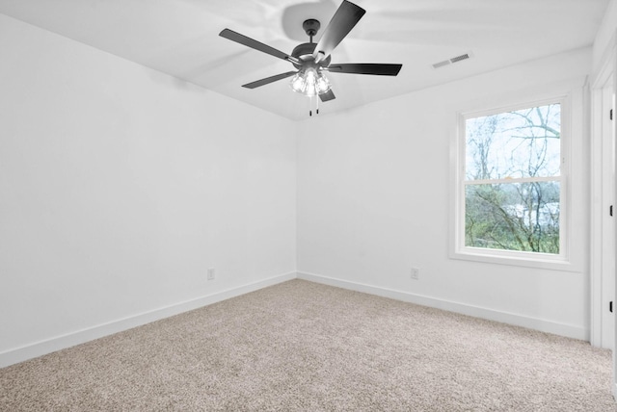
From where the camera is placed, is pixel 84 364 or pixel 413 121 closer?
pixel 84 364

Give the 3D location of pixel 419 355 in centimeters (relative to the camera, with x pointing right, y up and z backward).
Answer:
(81, -109, -218)

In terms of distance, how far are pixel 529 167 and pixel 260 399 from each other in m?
2.96

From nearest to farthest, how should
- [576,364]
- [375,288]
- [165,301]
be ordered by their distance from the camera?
[576,364] → [165,301] → [375,288]

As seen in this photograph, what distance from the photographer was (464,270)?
3.05 metres

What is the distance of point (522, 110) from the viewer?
2850 mm

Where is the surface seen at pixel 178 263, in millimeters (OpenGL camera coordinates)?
(-1324, -586, -3072)

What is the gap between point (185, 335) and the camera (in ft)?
8.26

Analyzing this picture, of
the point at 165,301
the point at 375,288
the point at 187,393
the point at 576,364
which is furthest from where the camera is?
the point at 375,288

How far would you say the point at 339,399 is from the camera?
1.69 metres

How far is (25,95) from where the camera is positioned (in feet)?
7.06

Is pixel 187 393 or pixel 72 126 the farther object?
pixel 72 126

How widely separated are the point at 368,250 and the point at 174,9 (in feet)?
9.97

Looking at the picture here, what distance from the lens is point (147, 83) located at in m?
2.81

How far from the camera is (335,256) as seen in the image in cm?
407

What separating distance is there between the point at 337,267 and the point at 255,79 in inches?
98.6

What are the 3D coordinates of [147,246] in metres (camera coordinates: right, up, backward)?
(-1.51, -0.38, -2.82)

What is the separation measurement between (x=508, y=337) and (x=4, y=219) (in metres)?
3.89

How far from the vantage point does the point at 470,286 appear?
3.00 meters

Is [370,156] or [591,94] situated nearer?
[591,94]

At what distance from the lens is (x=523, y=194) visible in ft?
9.32

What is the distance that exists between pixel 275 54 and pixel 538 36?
2025mm

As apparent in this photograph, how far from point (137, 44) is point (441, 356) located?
3362 mm
